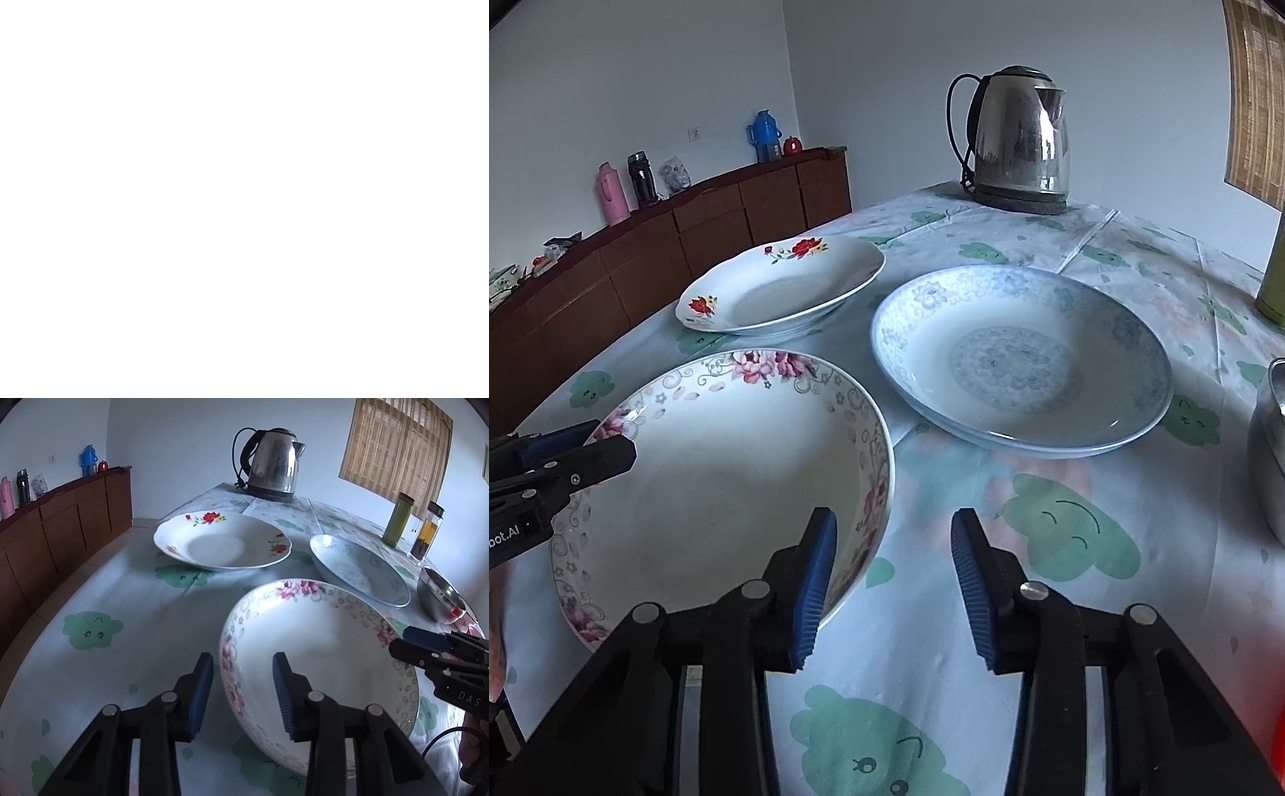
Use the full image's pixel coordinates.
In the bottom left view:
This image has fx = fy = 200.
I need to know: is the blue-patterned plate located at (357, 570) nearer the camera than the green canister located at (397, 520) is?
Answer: Yes.
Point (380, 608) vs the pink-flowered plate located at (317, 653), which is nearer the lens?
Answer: pink-flowered plate located at (317, 653)
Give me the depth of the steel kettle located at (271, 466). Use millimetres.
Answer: 528
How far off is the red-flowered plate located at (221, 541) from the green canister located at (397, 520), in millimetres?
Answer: 581
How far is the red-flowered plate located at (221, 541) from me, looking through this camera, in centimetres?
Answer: 28.9
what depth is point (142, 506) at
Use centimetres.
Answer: 201.9
